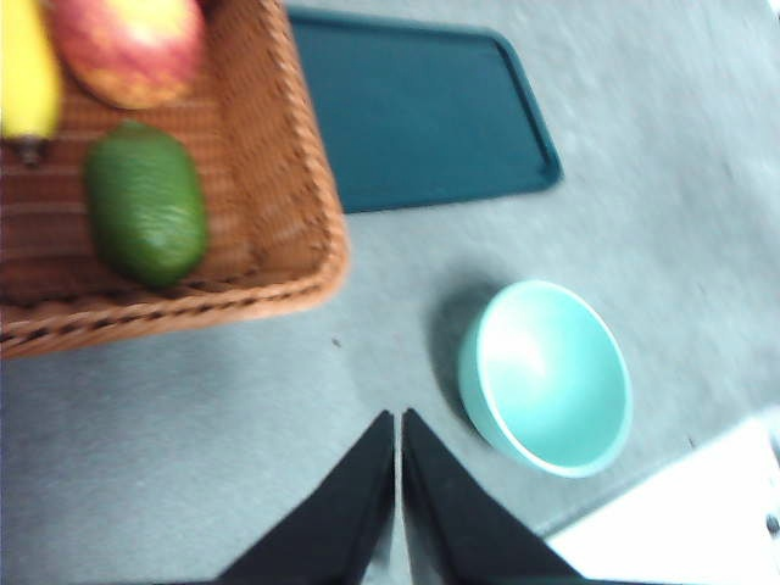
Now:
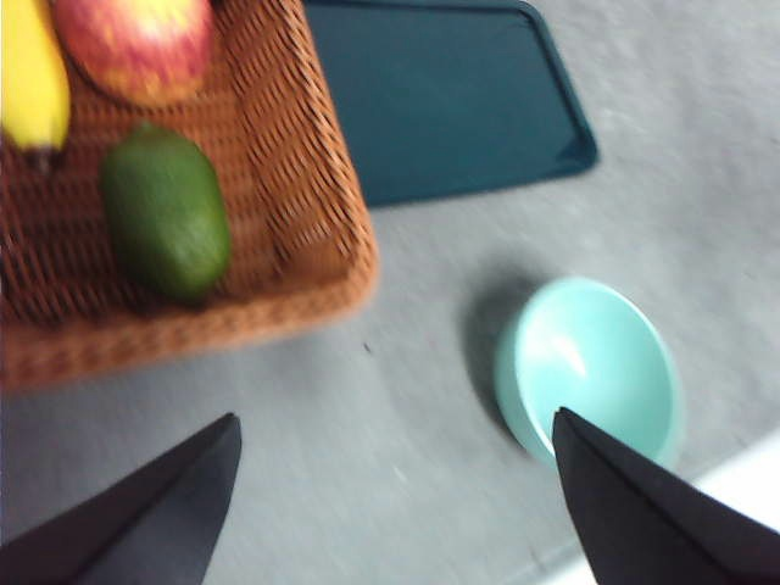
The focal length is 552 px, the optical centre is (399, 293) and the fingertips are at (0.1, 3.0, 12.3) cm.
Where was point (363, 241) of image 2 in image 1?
[337, 239]
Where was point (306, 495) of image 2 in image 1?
[271, 479]
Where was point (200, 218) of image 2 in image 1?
[178, 210]
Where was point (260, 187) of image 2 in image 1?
[240, 187]
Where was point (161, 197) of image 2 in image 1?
[141, 188]
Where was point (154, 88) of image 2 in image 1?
[142, 89]
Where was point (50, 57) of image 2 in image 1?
[43, 57]
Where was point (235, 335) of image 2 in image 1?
[206, 322]
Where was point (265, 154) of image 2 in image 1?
[246, 157]
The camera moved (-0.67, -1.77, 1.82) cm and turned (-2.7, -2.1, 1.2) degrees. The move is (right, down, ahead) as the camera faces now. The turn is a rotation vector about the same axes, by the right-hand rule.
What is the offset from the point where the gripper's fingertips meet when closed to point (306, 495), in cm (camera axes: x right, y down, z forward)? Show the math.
Same point in image 1: (271, 479)
Lens distortion: small
With the camera's turn undone = (271, 479) rotated by (2.7, 2.1, -1.2) degrees = (297, 452)
Parallax in y = 452 − 495 = -43 px
Pixels from centre = 452 − 293 = 159 px
Depth = (focal length × move down − pixels from centre × move ahead) / parallax = (552 × (-1.77) − 159 × 1.82) / (-43) = (-977.04 − 289.38) / (-43) = -1266.42 / (-43) = 29.5 cm
Right of the camera = (x − centre x) × depth / focal length = (306 − 399) × 29.5 / 552 = -5.0 cm
Down from the camera = (y − centre y) × depth / focal length = (495 − 293) × 29.5 / 552 = 10.8 cm
From the fingertips = (right, down, depth) − fingertips = (-5.0, 10.8, 29.5) − (0.1, 3.0, 12.3) = (-5.1, 7.8, 17.2) cm
Would closing now pinch that exact spot? no
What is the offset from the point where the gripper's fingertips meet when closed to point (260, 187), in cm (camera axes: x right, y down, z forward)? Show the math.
Same point in image 1: (240, 187)
Lens distortion: small
With the camera's turn undone = (240, 187) rotated by (2.7, 2.1, -1.2) degrees = (258, 164)
Parallax in y = 164 − 187 = -23 px
Pixels from centre = 164 − 293 = -129 px
Depth = (focal length × move down − pixels from centre × move ahead) / parallax = (552 × (-1.77) − (-129) × 1.82) / (-23) = (-977.04 − (-234.78)) / (-23) = -742.26 / (-23) = 32.3 cm
Right of the camera = (x − centre x) × depth / focal length = (260 − 399) × 32.3 / 552 = -8.1 cm
Down from the camera = (y − centre y) × depth / focal length = (187 − 293) × 32.3 / 552 = -6.2 cm
From the fingertips = (right, down, depth) − fingertips = (-8.1, -6.2, 32.3) − (0.1, 3.0, 12.3) = (-8.2, -9.2, 20.0) cm
Would closing now pinch that exact spot? no
